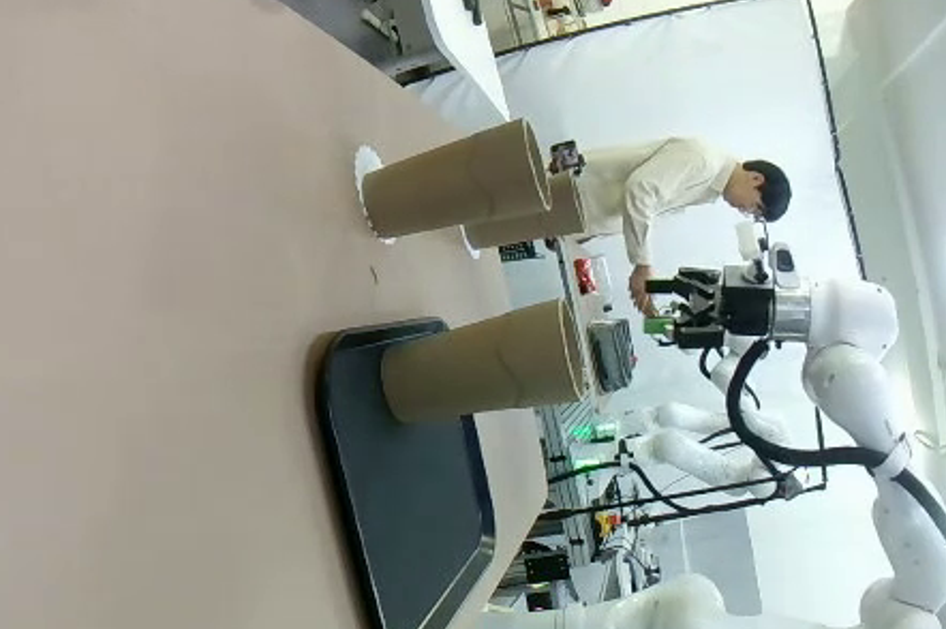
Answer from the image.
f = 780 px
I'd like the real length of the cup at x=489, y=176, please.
about 16.5 cm
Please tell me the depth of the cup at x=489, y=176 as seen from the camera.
about 63.5 cm
